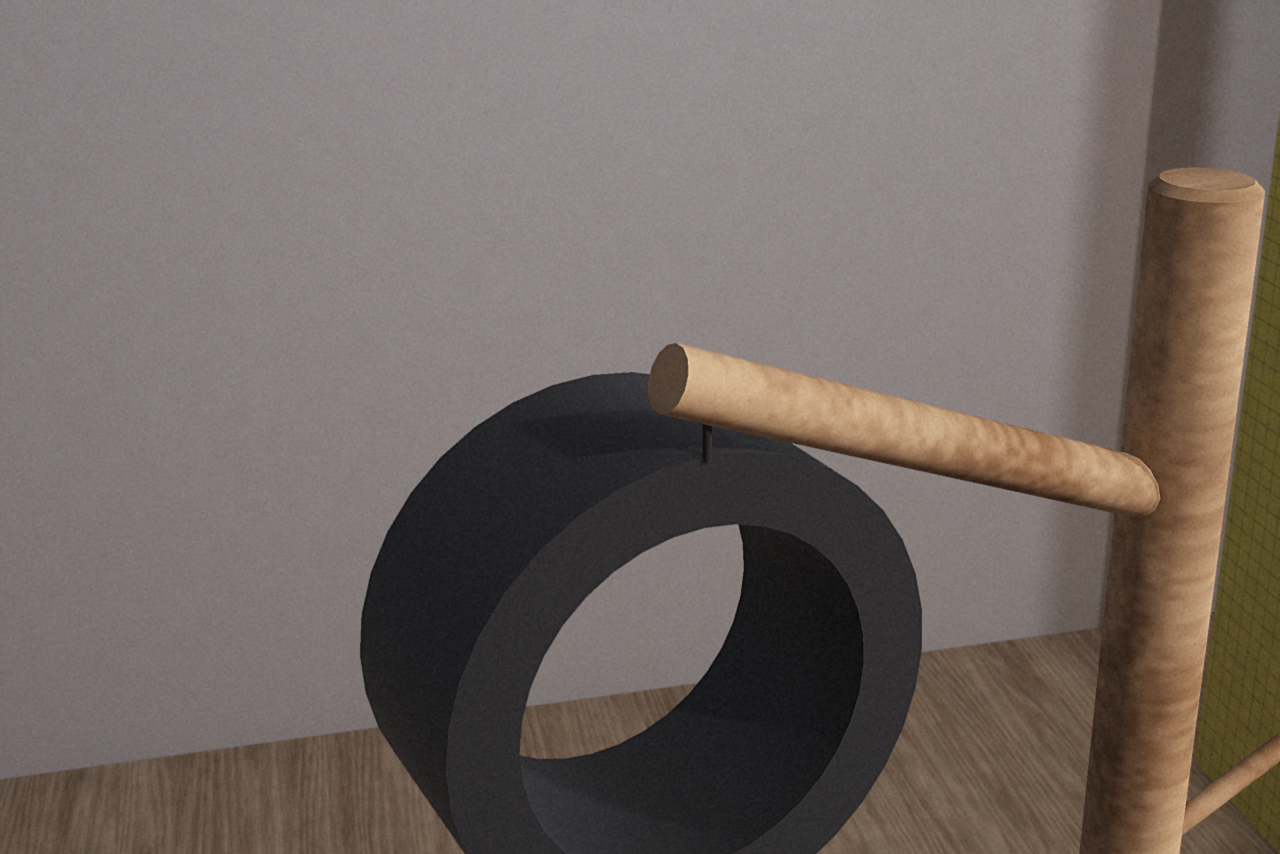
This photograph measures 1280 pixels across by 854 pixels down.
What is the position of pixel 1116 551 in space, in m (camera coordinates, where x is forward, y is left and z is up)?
(0.375, -0.104, -0.027)

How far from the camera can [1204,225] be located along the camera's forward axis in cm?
33.8

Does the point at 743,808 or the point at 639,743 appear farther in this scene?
the point at 639,743

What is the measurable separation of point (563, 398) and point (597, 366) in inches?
88.86

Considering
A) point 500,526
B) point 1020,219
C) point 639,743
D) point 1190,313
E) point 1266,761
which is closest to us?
point 500,526

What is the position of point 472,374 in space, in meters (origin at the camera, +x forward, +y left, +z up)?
(2.554, 0.249, 0.078)

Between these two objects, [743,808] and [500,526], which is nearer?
[500,526]

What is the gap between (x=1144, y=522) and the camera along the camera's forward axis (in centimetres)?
36.5

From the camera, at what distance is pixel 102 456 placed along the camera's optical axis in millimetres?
2465

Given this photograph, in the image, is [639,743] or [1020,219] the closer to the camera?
[639,743]

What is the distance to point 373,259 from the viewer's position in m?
2.454

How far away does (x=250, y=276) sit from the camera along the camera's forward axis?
2.420m

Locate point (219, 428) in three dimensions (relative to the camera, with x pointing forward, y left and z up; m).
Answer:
(2.492, 0.609, -0.002)

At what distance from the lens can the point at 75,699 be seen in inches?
102.13

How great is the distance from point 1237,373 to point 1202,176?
41 millimetres

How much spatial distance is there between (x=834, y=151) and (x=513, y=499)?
7.558ft

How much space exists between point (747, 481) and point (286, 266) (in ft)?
7.164

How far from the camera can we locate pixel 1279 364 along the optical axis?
2.288m

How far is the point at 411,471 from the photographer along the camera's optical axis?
2.588 meters

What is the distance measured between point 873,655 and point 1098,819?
8.7 cm

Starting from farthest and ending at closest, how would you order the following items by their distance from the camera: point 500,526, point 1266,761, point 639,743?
point 1266,761, point 639,743, point 500,526

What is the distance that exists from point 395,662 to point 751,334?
91.62 inches

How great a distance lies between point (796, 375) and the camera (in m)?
0.314
